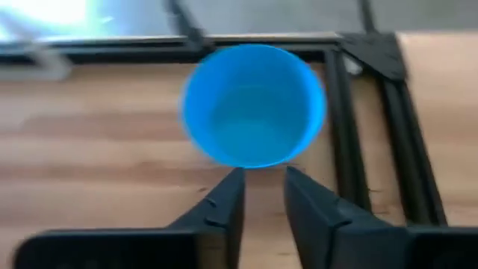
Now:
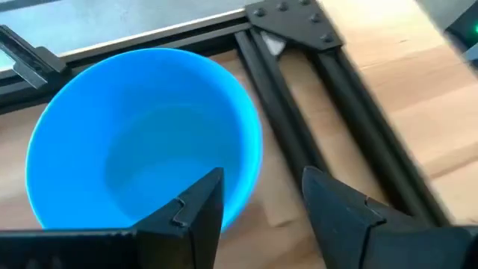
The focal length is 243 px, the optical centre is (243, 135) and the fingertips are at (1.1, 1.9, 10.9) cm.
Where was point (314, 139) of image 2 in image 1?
[359, 140]
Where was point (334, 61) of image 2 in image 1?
[397, 90]
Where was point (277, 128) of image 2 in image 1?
[336, 125]
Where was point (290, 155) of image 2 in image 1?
[338, 145]
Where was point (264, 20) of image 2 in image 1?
[352, 47]
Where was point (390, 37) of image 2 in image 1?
[457, 85]
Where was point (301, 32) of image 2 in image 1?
[377, 62]
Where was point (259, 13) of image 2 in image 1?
[350, 41]
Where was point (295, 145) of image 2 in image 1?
[343, 139]
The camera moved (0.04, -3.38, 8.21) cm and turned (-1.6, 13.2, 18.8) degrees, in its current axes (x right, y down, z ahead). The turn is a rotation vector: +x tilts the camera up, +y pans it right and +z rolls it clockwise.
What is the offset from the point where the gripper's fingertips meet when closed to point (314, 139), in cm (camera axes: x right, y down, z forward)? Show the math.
Match in image 1: (359, 140)
Lens distortion: small
With the camera's turn undone = (359, 140) rotated by (1.6, -13.2, -18.8) degrees = (292, 107)
Shift in y = 107 - 139 = -32 px
Pixels from centre = 107 - 135 = -28 px
Depth = (focal length * move down - pixels from centre * move ahead) / shift = (243 * (-3.38) - (-28) * 8.21) / (-32) = (-821.34 - (-229.88)) / (-32) = -591.46 / (-32) = 18.5 cm
Right of the camera = (x - centre x) * depth / focal length = (314 - 243) * 18.5 / 243 = 5.4 cm
Down from the camera = (y - centre y) * depth / focal length = (139 - 135) * 18.5 / 243 = 0.3 cm
From the fingertips = (right, down, depth) - fingertips = (5.4, 0.3, 18.5) - (1.1, 1.9, 10.9) = (4.3, -1.6, 7.6) cm
Would the fingertips close on that exact spot? no
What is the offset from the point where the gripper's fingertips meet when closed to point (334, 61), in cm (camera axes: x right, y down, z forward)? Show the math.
Match in image 1: (397, 90)
Lens distortion: small
With the camera's turn undone = (397, 90) rotated by (1.6, -13.2, -18.8) degrees = (308, 53)
Shift in x = 308 - 334 = -26 px
Pixels from centre = 308 - 243 = 65 px
Depth = (focal length * move right - pixels from centre * move ahead) / shift = (243 * 0.04 - 65 * 8.21) / (-26) = (9.72 - 533.65) / (-26) = -523.93 / (-26) = 20.2 cm
Right of the camera = (x - centre x) * depth / focal length = (334 - 243) * 20.2 / 243 = 7.6 cm
Down from the camera = (y - centre y) * depth / focal length = (61 - 135) * 20.2 / 243 = -6.2 cm
From the fingertips = (right, down, depth) - fingertips = (7.6, -6.2, 20.2) - (1.1, 1.9, 10.9) = (6.5, -8.1, 9.3) cm
Would the fingertips close on that exact spot? no
